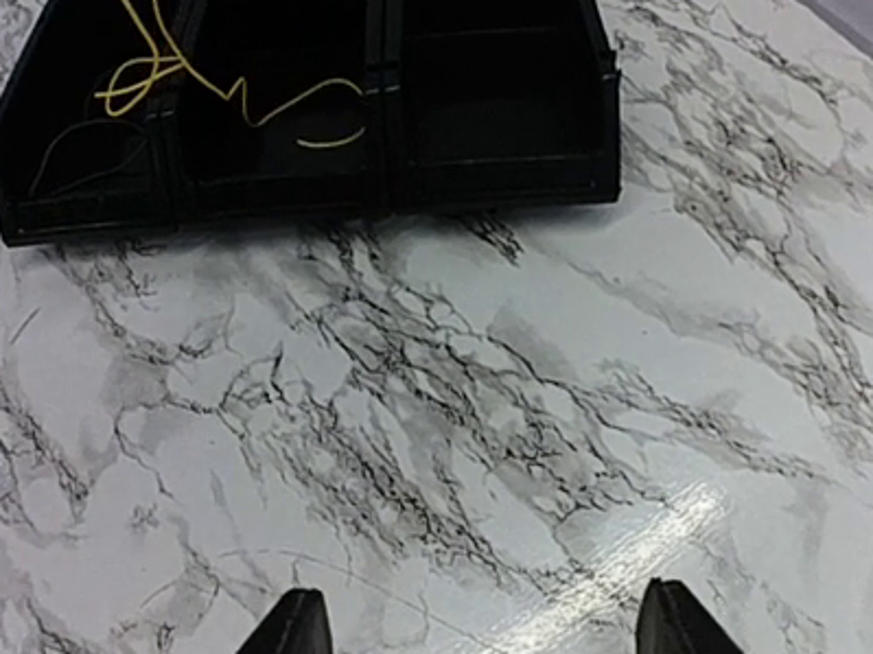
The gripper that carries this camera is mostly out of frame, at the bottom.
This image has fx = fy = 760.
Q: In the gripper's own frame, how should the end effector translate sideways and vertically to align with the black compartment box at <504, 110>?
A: right by 0.7 inches, then down by 1.7 inches
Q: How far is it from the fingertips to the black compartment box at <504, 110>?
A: 15.7 inches
